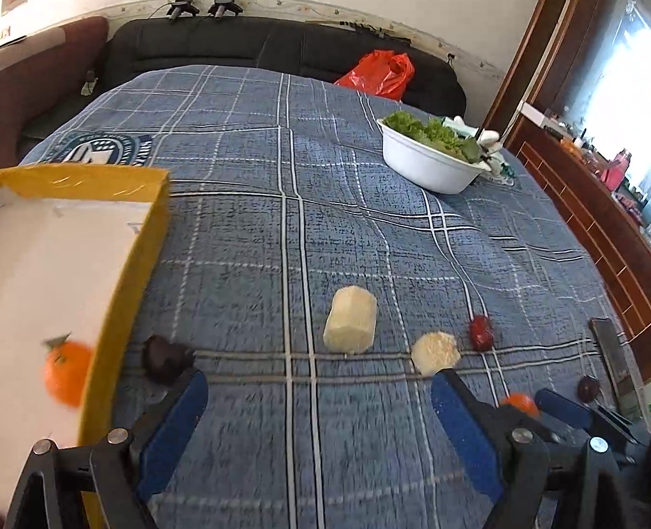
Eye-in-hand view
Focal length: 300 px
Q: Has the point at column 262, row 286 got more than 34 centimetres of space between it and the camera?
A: No
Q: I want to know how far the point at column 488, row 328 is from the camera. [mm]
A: 213 millimetres or so.
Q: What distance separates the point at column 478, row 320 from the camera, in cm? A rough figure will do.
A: Roughly 22 centimetres.
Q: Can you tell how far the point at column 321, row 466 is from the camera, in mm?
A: Depth: 136 millimetres.
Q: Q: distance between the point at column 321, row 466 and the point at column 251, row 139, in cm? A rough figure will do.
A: Around 34 centimetres.
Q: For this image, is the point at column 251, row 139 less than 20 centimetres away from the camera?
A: No
